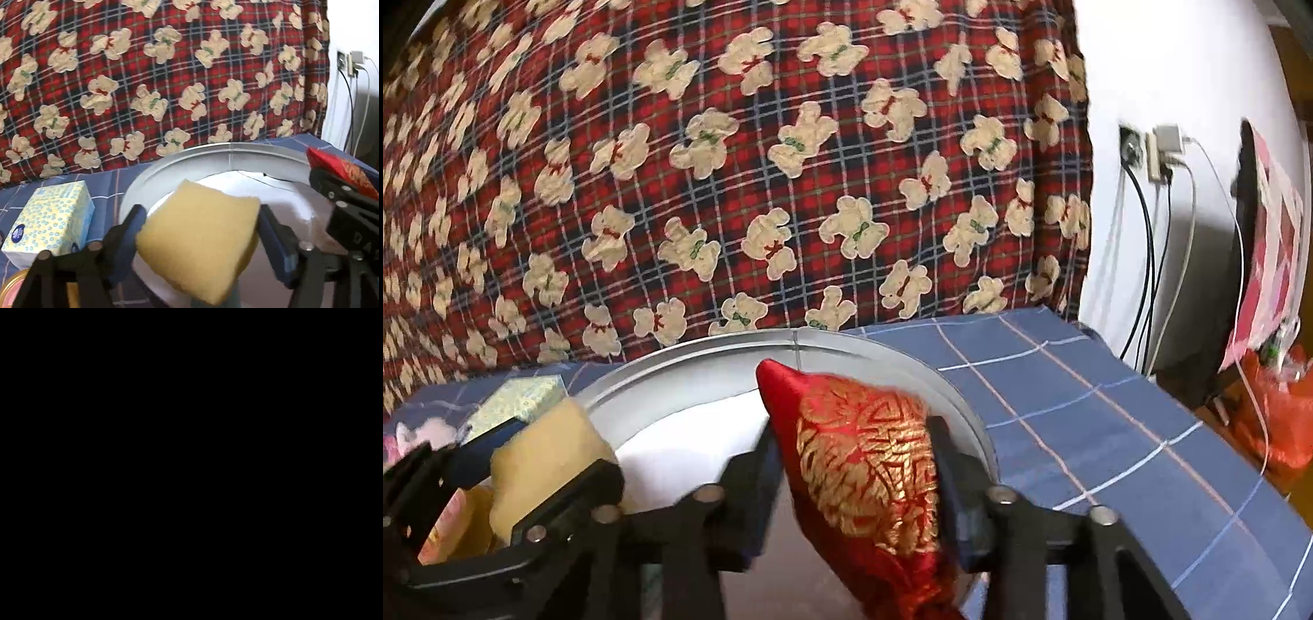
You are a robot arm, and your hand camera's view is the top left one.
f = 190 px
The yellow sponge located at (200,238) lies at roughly 95 millimetres from the camera.
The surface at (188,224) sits 103 millimetres from the camera.
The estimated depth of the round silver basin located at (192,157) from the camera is 291 millimetres.
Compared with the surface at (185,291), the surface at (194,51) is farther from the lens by 266 millimetres.
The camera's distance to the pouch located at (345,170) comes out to 109 millimetres.
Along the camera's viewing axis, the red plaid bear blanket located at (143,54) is 311 millimetres out.
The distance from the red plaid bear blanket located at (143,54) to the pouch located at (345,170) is 348 millimetres.
